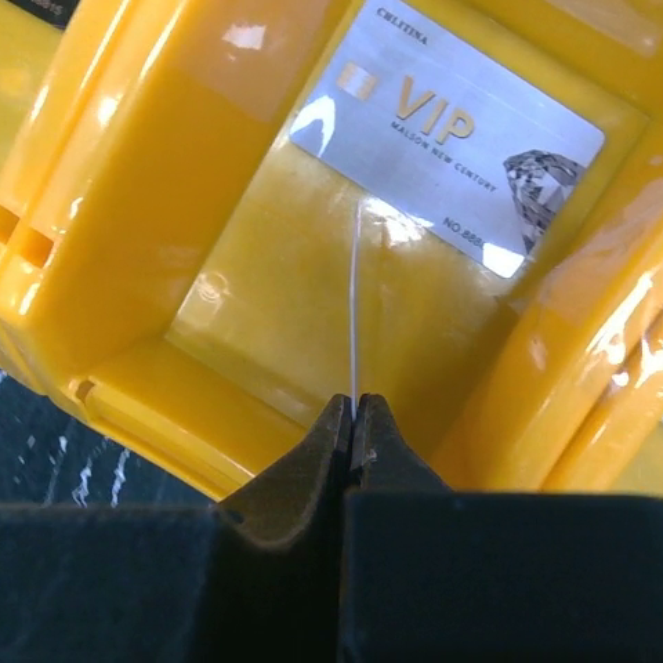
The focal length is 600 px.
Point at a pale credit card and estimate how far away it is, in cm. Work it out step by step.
Position in the image: (423, 120)
Edge pixels: (330, 61), (559, 209)
Apparent span = √((559 - 330)² + (209 - 61)²) = 273 px
True span ≈ 8.3 cm
Depth = focal length × true span / apparent span = 600 × 8.3 / 273 = 18.2 cm
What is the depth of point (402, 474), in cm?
9.1
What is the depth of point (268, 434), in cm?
18.0
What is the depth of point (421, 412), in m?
0.193
